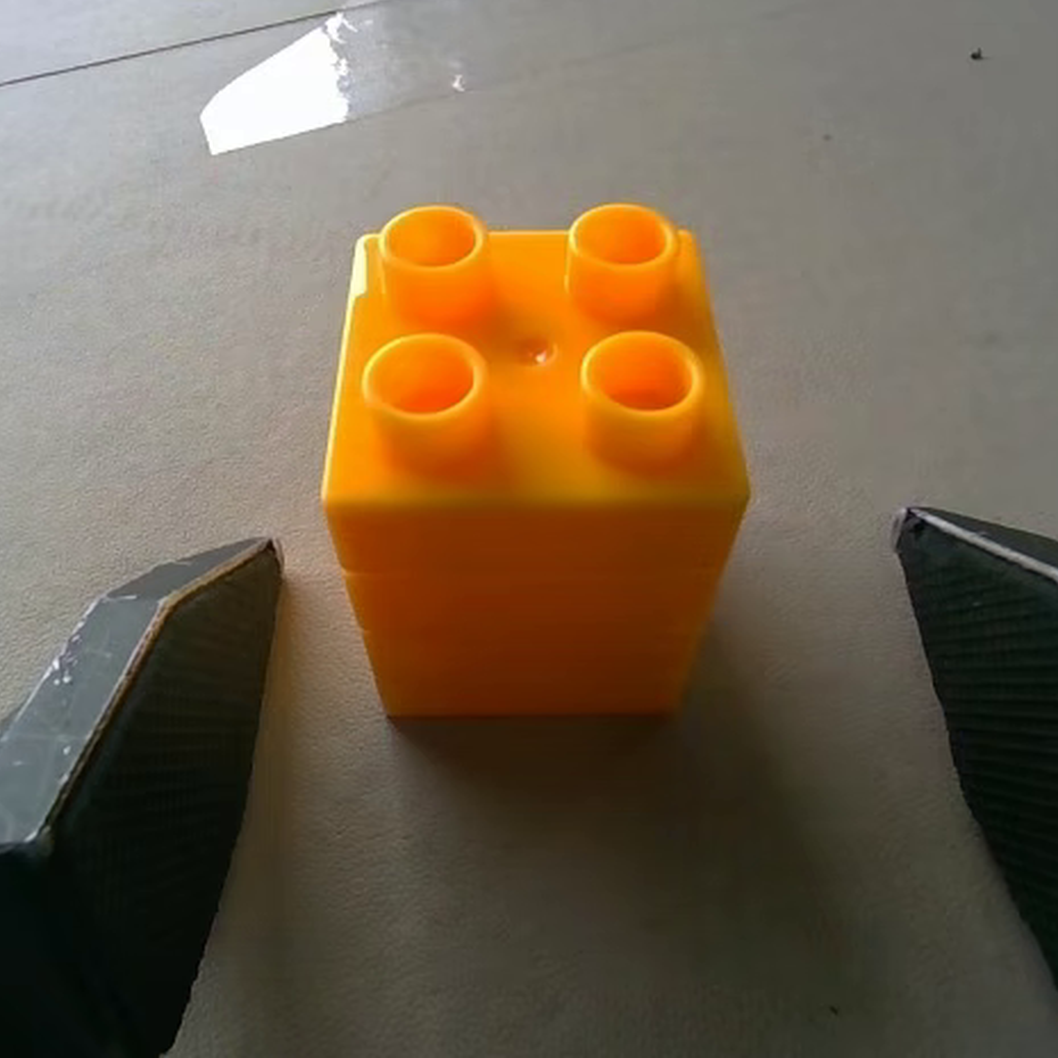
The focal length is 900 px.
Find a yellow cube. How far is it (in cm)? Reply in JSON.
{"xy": [533, 456], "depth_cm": 6.9}
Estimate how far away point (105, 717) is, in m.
0.063
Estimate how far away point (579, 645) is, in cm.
8.0
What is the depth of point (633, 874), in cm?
8.6
